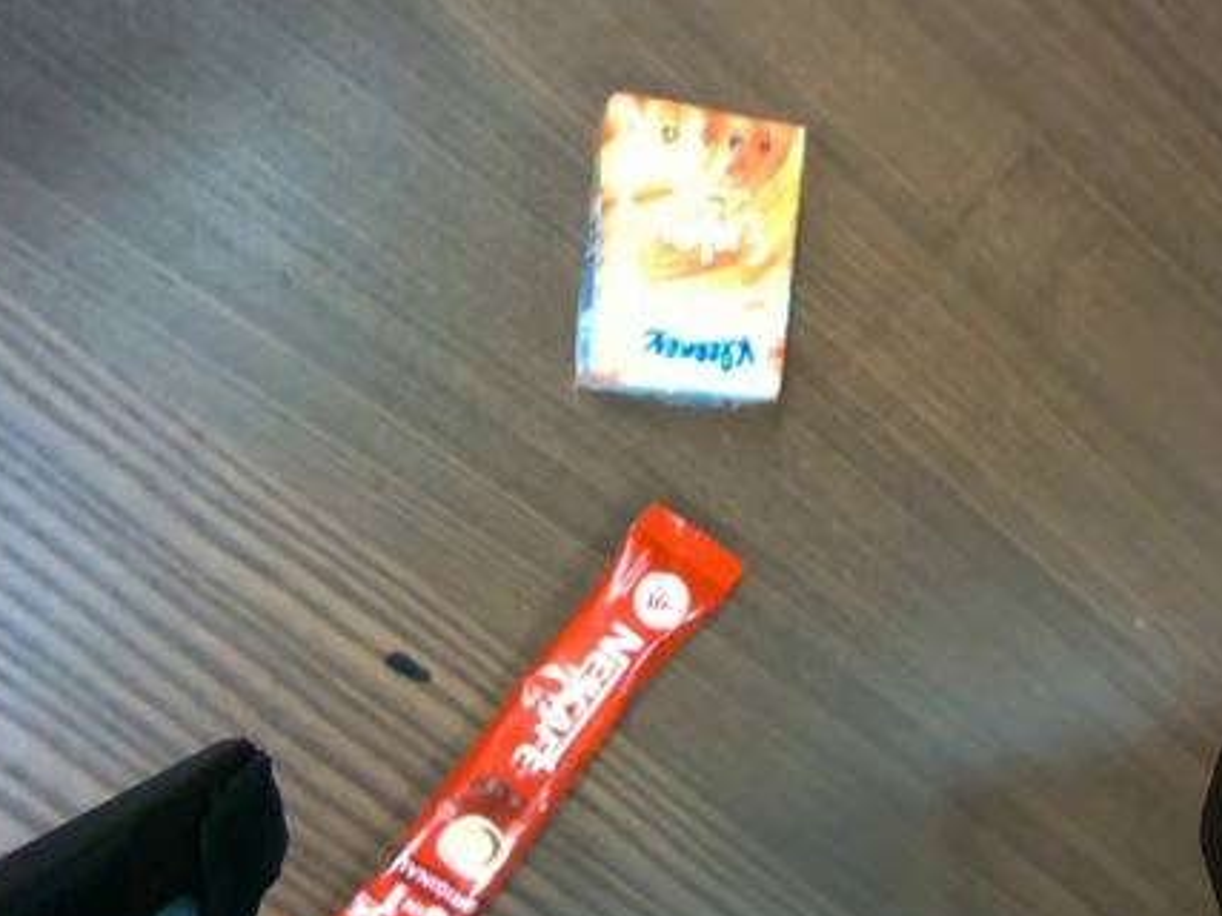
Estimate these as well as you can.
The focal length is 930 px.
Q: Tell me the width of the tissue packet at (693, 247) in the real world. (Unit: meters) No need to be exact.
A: roughly 0.05 m
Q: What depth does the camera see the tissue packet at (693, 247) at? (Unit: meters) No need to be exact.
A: roughly 0.24 m
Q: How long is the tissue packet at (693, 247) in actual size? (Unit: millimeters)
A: roughly 75 mm
